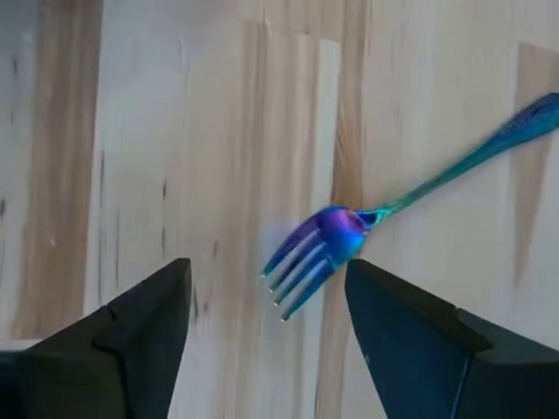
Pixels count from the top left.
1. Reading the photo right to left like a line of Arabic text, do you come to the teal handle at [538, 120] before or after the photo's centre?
Before.
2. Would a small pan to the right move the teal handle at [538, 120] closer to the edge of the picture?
No.
